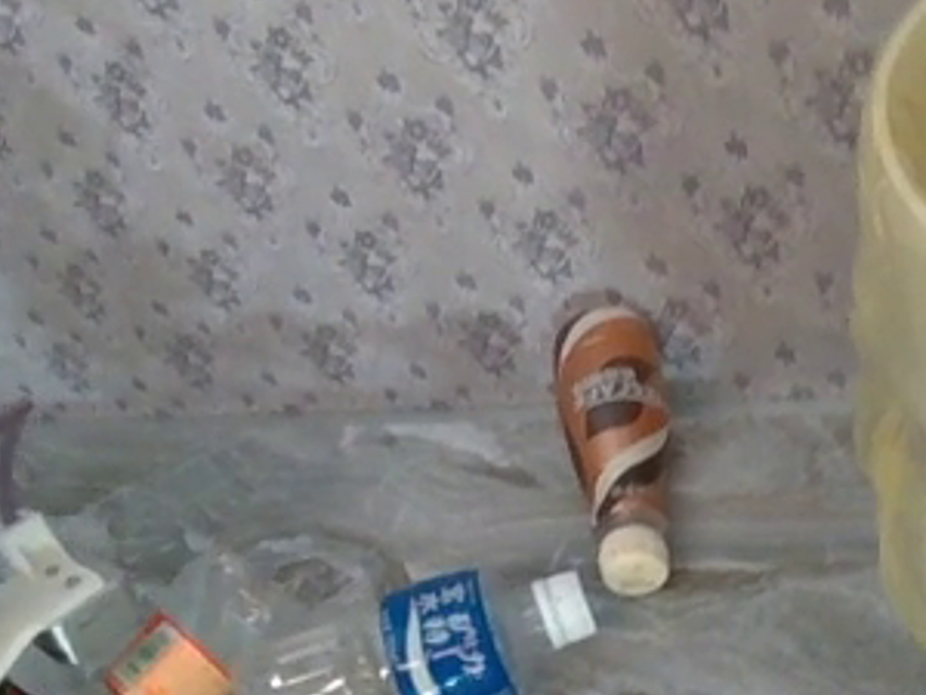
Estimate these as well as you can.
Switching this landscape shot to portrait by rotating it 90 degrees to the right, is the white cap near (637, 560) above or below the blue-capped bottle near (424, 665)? Below
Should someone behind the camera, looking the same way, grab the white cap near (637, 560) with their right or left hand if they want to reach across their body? Left
